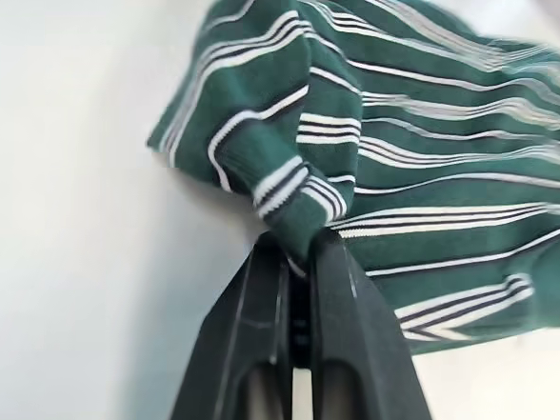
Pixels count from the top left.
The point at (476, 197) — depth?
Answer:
Somewhere near 133 millimetres.
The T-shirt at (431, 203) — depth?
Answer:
Somewhere near 121 millimetres.
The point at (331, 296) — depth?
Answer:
Somewhere near 60 millimetres.
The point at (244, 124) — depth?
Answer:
Somewhere near 87 millimetres.
